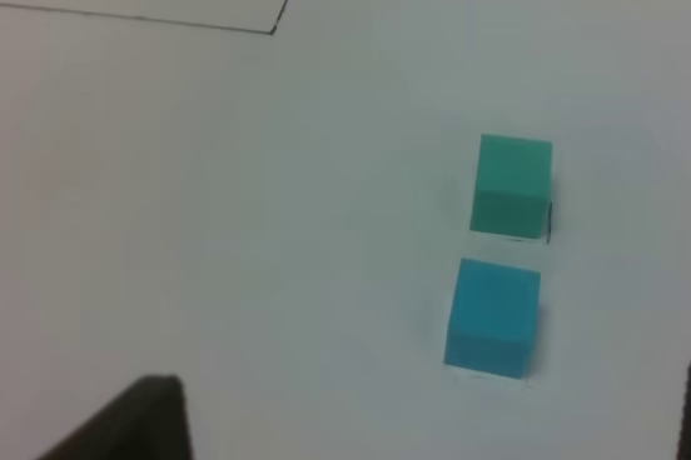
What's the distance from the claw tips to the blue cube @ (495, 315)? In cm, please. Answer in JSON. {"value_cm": 24}
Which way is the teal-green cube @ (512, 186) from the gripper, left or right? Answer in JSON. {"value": "right"}
